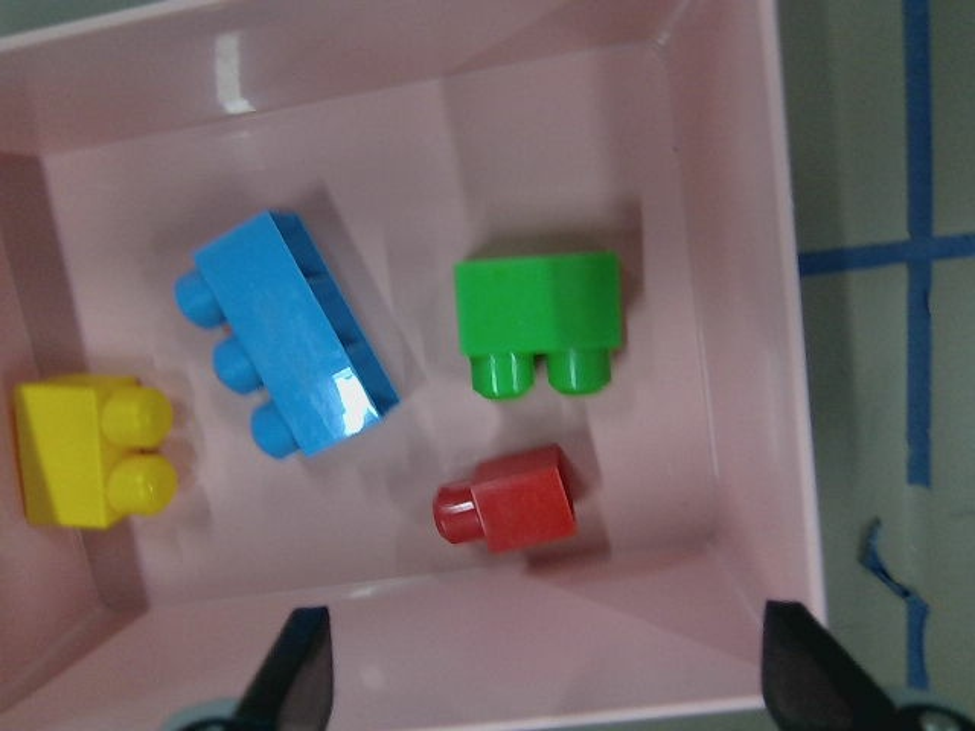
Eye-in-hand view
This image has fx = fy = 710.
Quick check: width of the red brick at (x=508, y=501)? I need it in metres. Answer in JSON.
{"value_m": 0.041}
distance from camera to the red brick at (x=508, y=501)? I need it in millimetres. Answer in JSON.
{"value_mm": 293}
